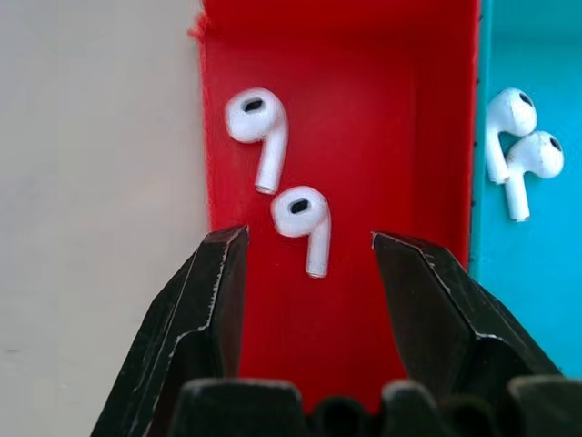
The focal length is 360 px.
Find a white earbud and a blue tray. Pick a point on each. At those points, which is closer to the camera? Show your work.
White earbud: pixel (300, 209), depth: about 13.3 cm
Blue tray: pixel (526, 263), depth: about 15.5 cm
Compare the depths: 13.3 < 15.5
Answer: white earbud
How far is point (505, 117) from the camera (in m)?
0.14
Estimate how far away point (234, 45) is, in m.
0.13
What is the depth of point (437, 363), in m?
0.07
